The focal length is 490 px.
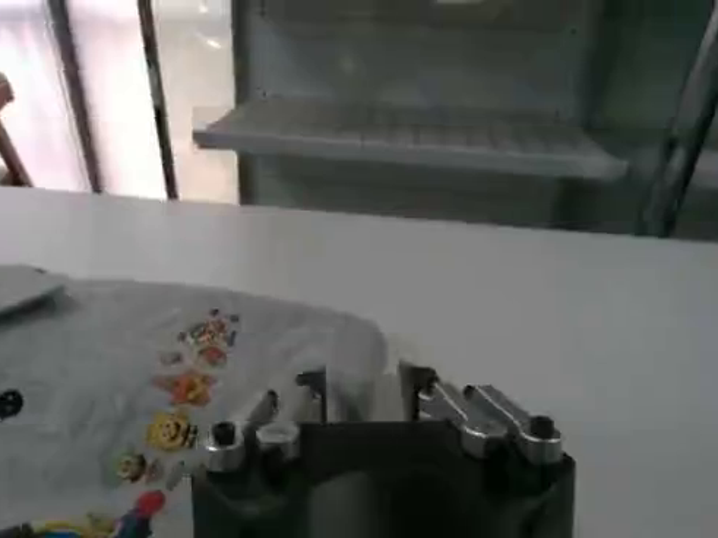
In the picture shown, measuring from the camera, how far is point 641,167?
939 mm

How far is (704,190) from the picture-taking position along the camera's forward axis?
1.32 metres

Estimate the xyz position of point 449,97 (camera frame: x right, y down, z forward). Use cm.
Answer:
(24.4, -46.1, 131.2)

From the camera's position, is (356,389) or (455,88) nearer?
(356,389)

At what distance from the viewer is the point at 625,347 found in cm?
33.2

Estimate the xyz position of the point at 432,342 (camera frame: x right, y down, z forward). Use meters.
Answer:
(0.049, 0.050, 0.327)

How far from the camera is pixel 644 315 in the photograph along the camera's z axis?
1.210 feet

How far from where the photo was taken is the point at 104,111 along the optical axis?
1711 millimetres

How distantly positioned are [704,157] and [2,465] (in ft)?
4.16

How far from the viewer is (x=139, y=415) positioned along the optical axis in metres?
0.24

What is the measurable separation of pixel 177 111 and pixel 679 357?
161.5 centimetres

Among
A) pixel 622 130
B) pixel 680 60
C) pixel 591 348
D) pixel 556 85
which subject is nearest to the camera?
pixel 591 348

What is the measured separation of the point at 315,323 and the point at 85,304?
139 millimetres

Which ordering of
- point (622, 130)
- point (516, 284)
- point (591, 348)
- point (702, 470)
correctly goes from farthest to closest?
point (622, 130), point (516, 284), point (591, 348), point (702, 470)

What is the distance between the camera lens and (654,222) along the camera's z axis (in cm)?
90.9

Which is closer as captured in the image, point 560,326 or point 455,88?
point 560,326

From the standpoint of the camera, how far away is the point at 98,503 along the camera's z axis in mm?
211

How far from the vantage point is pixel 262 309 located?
0.30 m

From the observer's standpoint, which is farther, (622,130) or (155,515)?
(622,130)

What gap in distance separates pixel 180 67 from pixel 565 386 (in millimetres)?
1596

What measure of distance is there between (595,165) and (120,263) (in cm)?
91.9

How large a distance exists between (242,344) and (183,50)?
59.89 inches

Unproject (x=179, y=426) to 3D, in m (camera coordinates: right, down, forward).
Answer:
(-0.090, 0.079, 0.240)
